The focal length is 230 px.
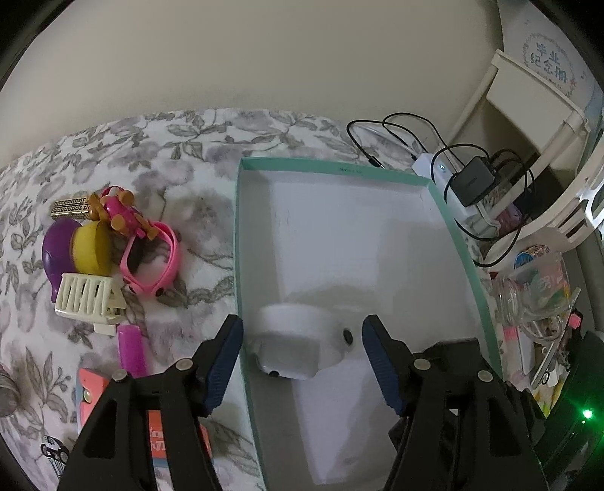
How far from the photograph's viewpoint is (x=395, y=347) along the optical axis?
3.24 inches

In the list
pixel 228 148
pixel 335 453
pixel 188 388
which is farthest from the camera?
pixel 228 148

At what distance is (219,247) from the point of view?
18.3 centimetres

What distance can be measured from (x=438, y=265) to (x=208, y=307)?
227 mm

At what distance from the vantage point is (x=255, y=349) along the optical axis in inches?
4.88

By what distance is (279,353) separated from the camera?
0.121 meters

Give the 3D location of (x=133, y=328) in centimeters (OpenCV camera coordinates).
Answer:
(-11.9, 4.9, 12.9)

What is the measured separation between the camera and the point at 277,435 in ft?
0.404

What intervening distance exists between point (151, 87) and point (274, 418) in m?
0.464

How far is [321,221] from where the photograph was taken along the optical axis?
212 mm

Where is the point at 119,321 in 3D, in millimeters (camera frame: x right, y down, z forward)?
(-141, 48, 135)

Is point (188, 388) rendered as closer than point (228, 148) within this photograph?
Yes

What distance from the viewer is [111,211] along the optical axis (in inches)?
5.07

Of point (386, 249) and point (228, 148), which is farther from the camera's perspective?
point (228, 148)

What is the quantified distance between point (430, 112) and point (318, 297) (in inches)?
17.12

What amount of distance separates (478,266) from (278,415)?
29.0cm

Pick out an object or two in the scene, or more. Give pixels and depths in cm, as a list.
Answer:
- white watch (298, 342): 11.9 cm
- teal-rimmed box (328, 166): 22.0 cm

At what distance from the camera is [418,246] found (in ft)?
0.741
